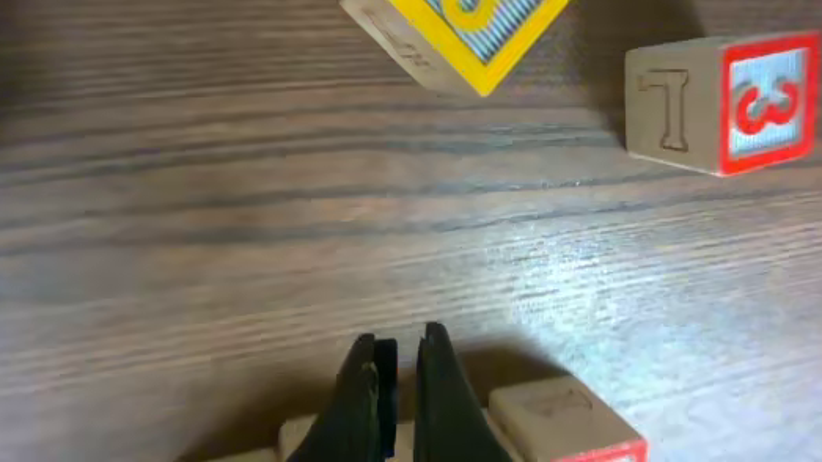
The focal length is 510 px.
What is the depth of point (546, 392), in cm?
14.8
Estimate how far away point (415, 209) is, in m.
0.132
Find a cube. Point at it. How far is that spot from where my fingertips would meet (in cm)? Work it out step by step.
Where the fingertips would meet: at (382, 360), depth ~ 9.5 cm
Cube: at (563, 428), depth ~ 13.4 cm
Ahead = object depth - fingertip depth = 13.4 - 9.5 = 3.9 cm
Right of the fingertips ~ 4.8 cm
Down from the fingertips ~ 3.2 cm
Straight-line distance = sqrt(ahead**2 + right**2 + down**2) = sqrt(3.9**2 + 4.8**2 + 3.2**2) = 7.0 cm
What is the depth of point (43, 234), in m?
0.109
